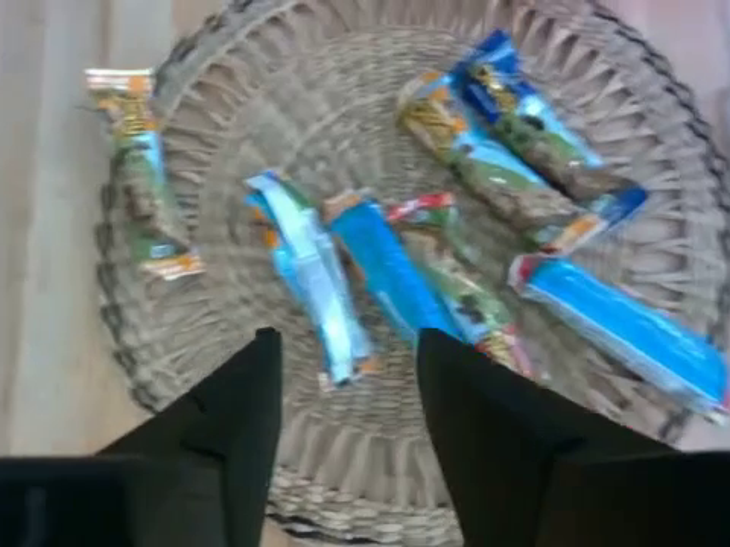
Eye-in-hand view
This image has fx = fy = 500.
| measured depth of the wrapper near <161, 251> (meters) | 0.281 |
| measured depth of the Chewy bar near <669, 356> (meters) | 0.249 |
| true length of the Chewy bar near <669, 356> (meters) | 0.123 |
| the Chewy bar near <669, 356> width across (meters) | 0.029 |
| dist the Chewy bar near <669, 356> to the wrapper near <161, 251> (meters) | 0.274 |
